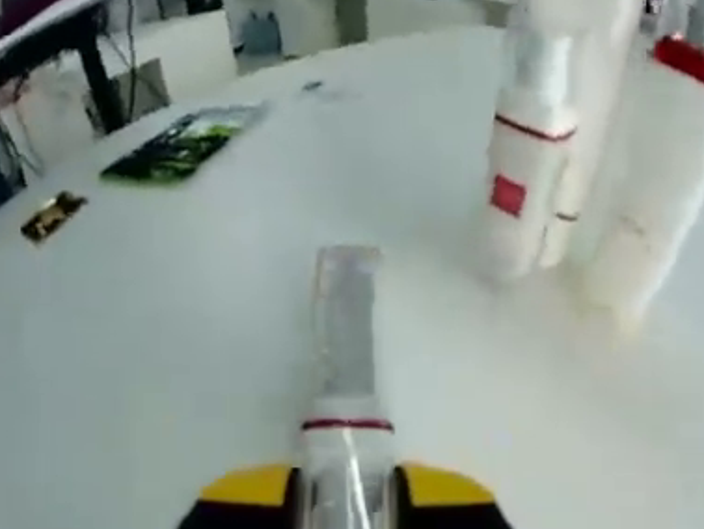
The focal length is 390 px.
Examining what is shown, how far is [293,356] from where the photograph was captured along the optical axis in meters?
0.159

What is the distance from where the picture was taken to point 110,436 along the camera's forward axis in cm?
13.2

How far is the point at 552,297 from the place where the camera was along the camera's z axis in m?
0.171

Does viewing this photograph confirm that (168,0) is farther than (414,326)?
Yes

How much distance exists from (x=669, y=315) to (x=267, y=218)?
0.237 m

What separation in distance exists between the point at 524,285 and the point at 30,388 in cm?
26.3

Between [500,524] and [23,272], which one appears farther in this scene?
[23,272]

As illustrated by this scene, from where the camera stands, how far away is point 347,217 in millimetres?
225

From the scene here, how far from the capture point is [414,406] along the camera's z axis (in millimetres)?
138

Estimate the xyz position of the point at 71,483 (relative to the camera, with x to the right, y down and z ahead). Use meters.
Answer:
(-0.120, 0.091, 0.114)

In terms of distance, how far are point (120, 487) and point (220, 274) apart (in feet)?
0.387

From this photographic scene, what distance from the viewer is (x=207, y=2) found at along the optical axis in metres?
3.632

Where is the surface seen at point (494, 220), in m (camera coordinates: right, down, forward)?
(0.059, -0.019, 0.154)

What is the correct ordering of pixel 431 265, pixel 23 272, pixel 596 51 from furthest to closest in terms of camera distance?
pixel 23 272 > pixel 431 265 > pixel 596 51

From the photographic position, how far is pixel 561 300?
0.552ft

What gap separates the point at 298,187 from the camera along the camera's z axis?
0.828 feet

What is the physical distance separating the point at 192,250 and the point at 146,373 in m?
0.082

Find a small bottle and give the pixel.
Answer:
(343,390)
